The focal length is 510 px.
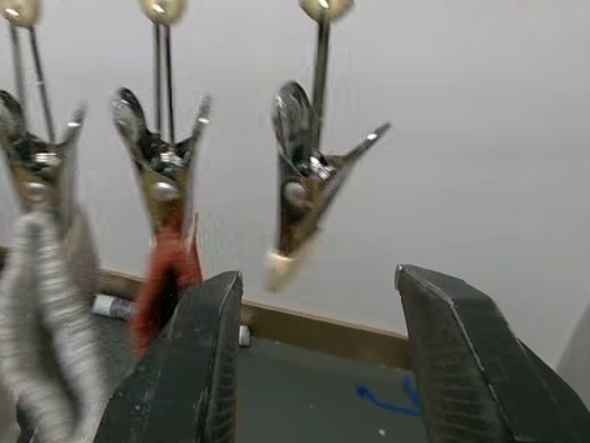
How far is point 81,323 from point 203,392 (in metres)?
0.115

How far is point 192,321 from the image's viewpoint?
3.02 inches

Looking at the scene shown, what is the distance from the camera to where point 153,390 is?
66 mm

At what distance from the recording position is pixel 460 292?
84mm

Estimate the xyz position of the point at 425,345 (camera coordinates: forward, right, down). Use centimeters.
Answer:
(9.0, 2.3, 2.2)

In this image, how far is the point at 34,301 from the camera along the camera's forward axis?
0.531 feet

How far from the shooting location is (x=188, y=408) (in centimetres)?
6.3

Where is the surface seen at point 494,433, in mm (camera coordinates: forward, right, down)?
(64, 25, 27)

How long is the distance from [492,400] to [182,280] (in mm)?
115

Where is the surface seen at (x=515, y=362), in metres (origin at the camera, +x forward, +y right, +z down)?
(0.069, 0.030, 0.019)

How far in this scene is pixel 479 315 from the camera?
7.7 centimetres

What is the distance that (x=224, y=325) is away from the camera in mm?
78

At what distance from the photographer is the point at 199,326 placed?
0.075 meters

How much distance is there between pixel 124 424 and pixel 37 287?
117mm

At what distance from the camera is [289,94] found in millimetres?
158

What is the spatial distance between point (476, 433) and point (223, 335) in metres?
0.038
